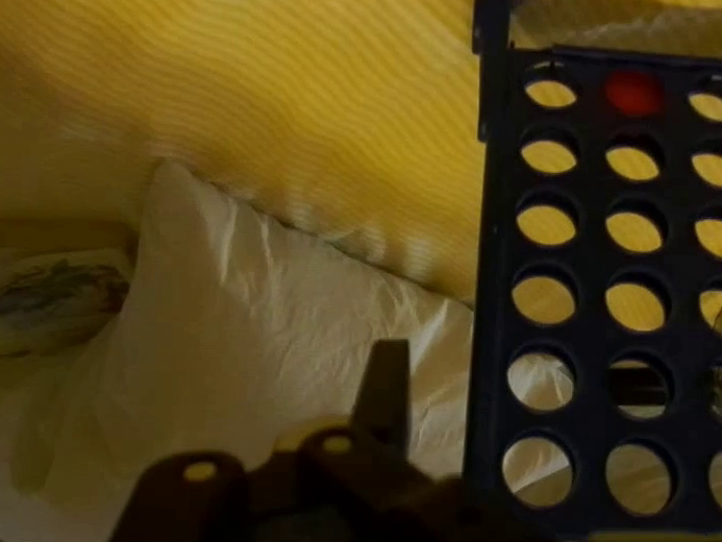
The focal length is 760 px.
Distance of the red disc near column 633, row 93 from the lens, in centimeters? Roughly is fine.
Somewhere near 30 centimeters.
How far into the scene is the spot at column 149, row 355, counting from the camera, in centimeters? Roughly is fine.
It's roughly 54 centimeters from the lens.
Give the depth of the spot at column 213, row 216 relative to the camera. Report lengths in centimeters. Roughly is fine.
I'd say 50 centimeters.
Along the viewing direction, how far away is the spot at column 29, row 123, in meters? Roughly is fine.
About 0.48 meters.
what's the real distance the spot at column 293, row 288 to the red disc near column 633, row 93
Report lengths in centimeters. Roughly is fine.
Somewhere around 28 centimeters.
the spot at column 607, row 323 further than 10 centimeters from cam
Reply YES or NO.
YES.
